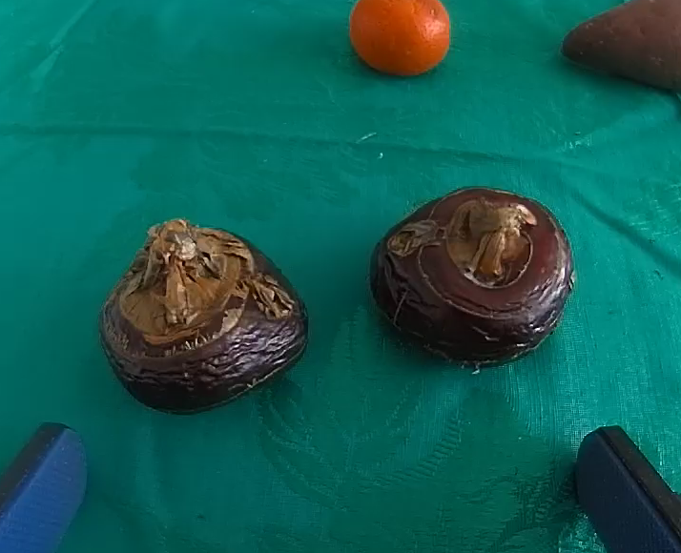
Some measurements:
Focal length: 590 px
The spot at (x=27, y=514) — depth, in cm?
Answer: The spot at (x=27, y=514) sits about 8.3 cm away.
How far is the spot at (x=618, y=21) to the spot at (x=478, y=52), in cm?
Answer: Around 5.2 cm.
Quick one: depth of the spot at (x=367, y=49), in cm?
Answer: Roughly 17.5 cm from the viewpoint.
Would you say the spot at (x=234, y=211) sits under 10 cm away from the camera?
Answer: No
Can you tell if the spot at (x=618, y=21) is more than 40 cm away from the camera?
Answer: No
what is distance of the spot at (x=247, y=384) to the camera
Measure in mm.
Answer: I'd estimate 105 mm.
